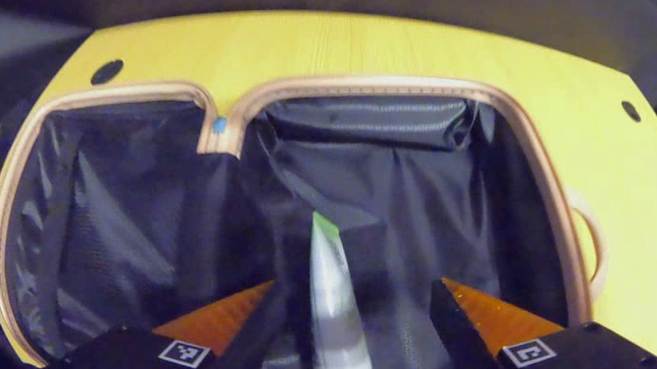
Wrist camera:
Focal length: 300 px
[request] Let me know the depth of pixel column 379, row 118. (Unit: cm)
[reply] approximately 23.7 cm
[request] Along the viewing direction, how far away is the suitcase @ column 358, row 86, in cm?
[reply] approximately 22.7 cm
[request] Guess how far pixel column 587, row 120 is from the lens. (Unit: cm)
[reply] approximately 31.7 cm
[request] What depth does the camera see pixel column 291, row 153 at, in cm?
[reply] approximately 24.6 cm
